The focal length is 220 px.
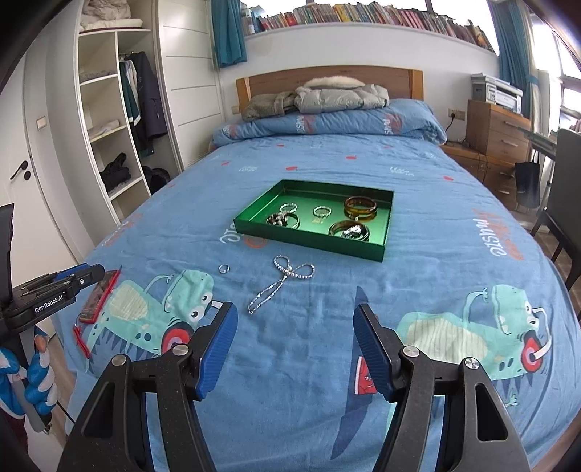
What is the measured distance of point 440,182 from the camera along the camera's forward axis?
60.9cm

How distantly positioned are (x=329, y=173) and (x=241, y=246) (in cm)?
41.8

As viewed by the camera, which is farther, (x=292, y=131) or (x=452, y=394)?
(x=292, y=131)

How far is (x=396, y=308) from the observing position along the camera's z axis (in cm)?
28.0

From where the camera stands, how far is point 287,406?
8.01 inches

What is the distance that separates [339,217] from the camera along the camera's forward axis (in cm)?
47.1

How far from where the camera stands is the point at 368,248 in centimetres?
34.8

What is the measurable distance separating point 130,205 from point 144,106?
2.422 ft

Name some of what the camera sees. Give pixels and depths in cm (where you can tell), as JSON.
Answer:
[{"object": "green tray", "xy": [377, 250], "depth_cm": 34.2}, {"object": "blue bedspread", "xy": [417, 174], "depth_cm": 66.3}, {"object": "folded duvet", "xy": [326, 121], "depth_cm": 121.5}, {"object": "high shelf", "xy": [363, 14]}]

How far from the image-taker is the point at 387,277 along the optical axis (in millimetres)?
325

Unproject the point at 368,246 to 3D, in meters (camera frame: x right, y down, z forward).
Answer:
(0.116, -0.002, 0.346)

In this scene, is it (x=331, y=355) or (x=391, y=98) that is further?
(x=391, y=98)

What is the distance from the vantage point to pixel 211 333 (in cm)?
8.5

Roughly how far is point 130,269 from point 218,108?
6.273 feet

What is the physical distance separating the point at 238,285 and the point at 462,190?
698mm

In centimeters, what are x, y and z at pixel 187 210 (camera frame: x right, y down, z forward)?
(-32.4, -11.3, 60.9)

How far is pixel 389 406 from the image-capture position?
180 millimetres

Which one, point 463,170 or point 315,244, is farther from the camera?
point 463,170
